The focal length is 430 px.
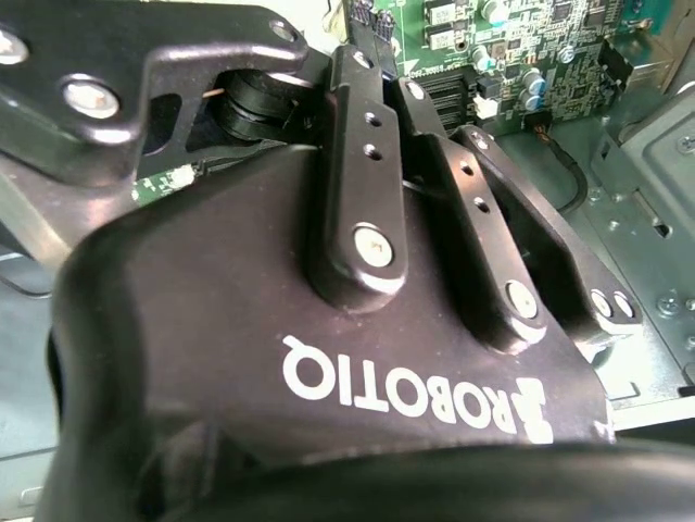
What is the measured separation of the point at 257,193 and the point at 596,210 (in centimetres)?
17.7

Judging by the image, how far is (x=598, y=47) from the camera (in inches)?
7.73

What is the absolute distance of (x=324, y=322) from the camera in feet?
0.225

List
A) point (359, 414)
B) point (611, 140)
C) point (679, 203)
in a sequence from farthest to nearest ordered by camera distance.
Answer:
point (611, 140), point (679, 203), point (359, 414)

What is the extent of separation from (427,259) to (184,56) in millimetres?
64

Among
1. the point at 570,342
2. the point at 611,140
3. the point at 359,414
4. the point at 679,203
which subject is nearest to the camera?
the point at 359,414

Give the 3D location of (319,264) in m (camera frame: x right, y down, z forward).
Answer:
(-0.004, 0.001, 0.069)

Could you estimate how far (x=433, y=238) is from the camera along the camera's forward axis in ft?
0.303

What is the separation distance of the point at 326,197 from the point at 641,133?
0.542ft

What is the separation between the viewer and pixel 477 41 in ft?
0.618

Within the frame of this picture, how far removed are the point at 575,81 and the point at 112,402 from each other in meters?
0.236

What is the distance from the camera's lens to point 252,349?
0.201 feet

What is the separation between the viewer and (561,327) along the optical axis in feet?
0.316

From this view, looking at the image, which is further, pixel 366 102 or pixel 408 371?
pixel 366 102

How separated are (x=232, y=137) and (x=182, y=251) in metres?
0.061

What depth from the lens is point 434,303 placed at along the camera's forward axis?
81mm

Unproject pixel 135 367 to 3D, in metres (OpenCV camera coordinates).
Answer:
(-0.026, 0.013, 0.053)

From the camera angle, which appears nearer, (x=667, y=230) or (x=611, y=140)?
(x=667, y=230)

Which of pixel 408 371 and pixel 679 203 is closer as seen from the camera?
pixel 408 371

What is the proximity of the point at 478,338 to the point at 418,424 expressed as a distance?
0.87 inches

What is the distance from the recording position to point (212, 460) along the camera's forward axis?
5.2cm

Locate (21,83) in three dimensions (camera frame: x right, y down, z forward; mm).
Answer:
(-47, -26, 62)

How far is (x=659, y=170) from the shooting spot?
0.549 ft
